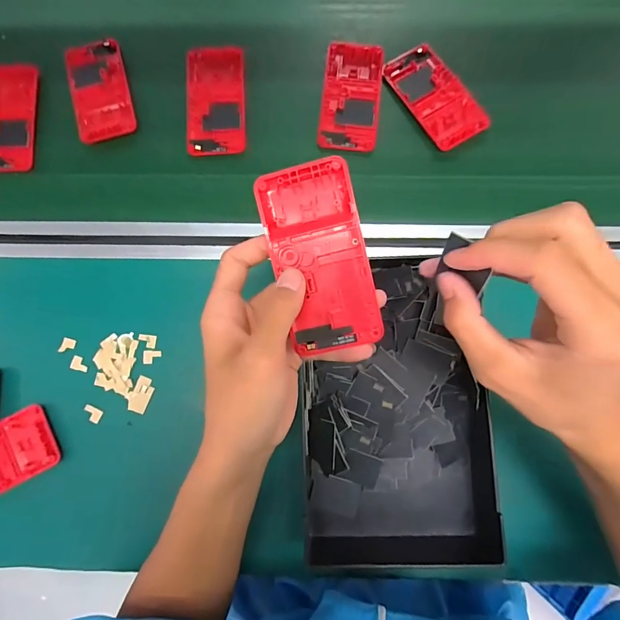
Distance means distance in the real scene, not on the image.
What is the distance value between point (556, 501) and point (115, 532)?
424mm

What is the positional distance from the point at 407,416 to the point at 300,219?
0.202 meters

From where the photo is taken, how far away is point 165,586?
0.286 metres

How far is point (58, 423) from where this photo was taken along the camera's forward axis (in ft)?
1.276

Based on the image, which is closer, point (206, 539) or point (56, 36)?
point (206, 539)

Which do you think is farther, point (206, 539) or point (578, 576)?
point (578, 576)

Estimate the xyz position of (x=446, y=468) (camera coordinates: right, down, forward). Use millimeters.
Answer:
(127, 146, 369)

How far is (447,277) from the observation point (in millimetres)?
228

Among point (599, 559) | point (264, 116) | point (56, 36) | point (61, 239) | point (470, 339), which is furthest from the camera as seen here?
point (264, 116)

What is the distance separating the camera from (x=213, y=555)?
279mm

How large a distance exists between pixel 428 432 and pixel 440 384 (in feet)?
0.146

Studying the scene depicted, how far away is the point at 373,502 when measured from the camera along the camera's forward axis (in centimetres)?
35.7

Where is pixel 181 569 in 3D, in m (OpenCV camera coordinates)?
(-0.091, 0.183, 0.278)

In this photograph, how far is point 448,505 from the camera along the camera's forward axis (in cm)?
36.7

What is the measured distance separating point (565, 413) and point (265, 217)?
0.700 feet

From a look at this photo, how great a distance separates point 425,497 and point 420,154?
1.130 feet

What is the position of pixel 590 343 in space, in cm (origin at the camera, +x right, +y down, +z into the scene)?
(13.2, 1.6, 18.9)

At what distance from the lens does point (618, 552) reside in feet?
0.985

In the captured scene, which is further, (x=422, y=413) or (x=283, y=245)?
(x=422, y=413)

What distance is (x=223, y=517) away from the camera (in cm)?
26.8

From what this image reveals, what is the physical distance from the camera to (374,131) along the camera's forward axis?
0.429 m

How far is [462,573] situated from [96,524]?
35.8 cm

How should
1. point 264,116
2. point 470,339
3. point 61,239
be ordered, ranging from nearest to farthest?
point 470,339 → point 61,239 → point 264,116
